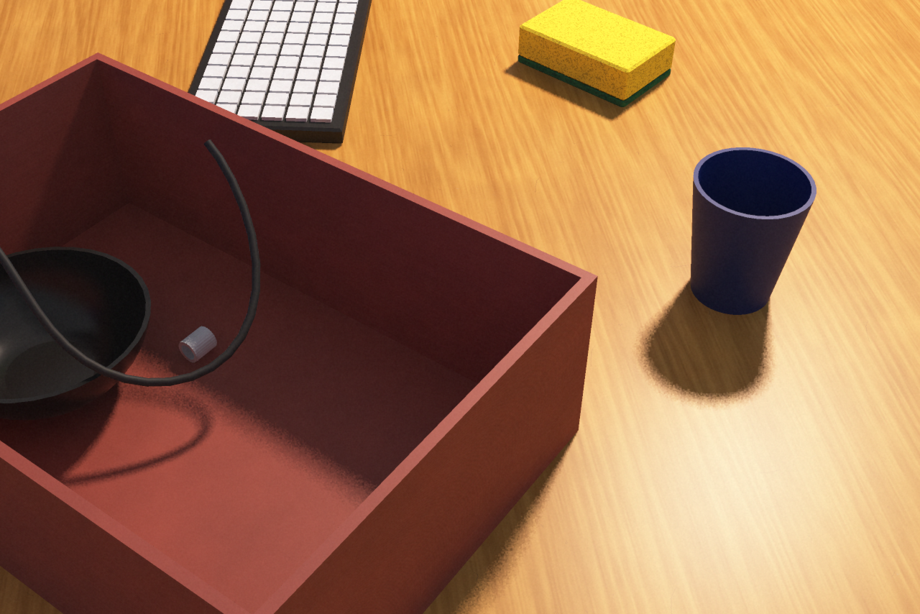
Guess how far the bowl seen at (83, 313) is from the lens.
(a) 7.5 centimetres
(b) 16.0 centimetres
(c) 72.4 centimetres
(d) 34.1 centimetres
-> (c) 72.4 centimetres
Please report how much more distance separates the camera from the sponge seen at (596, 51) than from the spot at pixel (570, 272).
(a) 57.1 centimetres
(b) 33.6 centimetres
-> (b) 33.6 centimetres
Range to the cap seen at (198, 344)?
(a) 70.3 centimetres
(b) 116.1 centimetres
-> (a) 70.3 centimetres
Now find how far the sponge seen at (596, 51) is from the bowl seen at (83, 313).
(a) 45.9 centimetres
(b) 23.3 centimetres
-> (a) 45.9 centimetres
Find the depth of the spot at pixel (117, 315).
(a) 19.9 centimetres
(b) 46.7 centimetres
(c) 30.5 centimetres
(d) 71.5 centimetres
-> (d) 71.5 centimetres
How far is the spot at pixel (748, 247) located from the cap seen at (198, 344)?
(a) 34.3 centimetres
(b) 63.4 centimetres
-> (a) 34.3 centimetres
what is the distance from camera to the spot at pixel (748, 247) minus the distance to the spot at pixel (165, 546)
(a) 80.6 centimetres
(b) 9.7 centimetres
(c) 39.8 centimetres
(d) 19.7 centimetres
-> (b) 9.7 centimetres
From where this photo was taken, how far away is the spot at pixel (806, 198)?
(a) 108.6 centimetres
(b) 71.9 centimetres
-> (b) 71.9 centimetres
